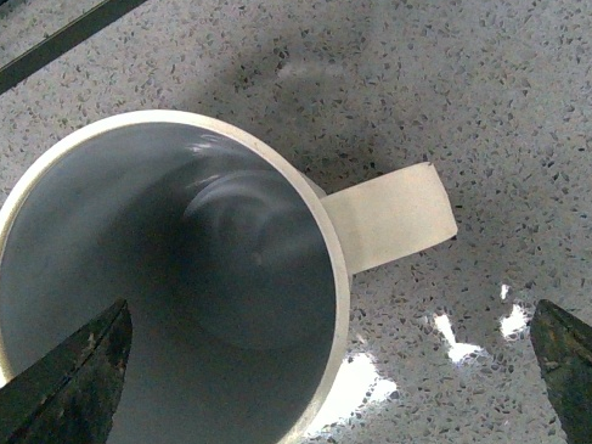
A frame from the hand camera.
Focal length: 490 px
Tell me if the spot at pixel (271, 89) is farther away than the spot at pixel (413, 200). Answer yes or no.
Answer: yes
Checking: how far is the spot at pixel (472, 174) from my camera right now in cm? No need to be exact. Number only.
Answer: 18
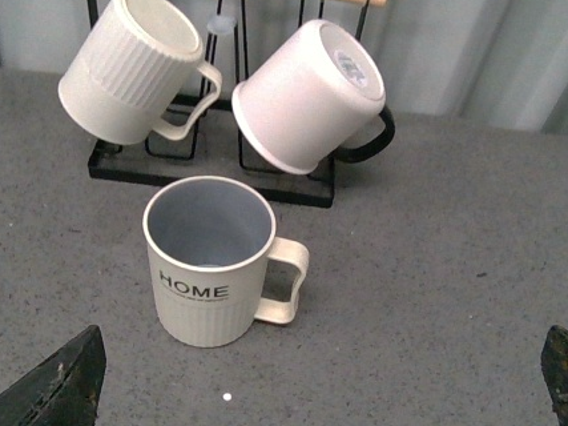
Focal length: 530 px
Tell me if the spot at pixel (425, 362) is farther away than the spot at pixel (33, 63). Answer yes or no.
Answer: no
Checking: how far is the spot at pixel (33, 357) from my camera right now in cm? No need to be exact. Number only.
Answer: 35
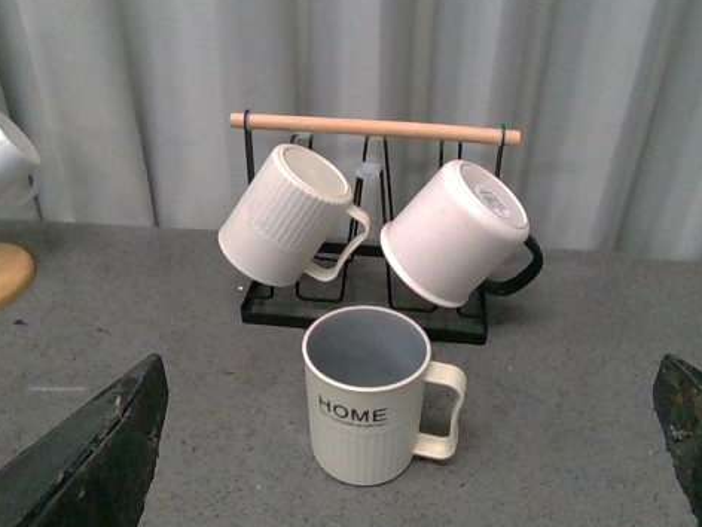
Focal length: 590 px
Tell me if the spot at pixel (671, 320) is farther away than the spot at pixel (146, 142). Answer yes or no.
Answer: no
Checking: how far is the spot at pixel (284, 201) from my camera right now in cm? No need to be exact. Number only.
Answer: 46
